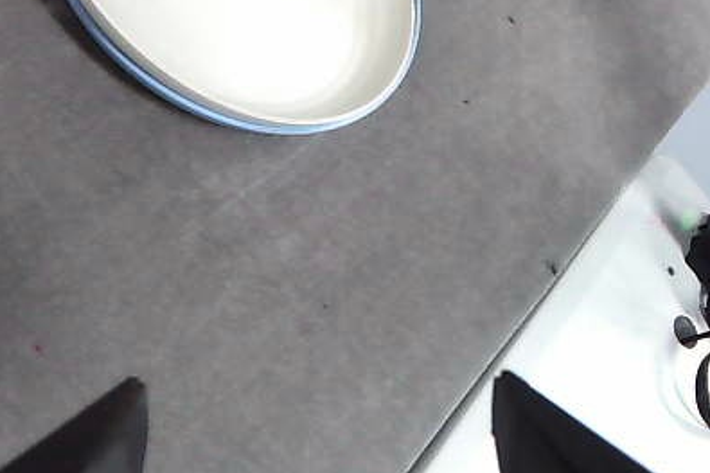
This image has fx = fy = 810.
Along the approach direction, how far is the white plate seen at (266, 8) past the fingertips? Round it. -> 32 cm along the approach axis.
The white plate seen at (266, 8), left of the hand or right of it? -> Left, I think.
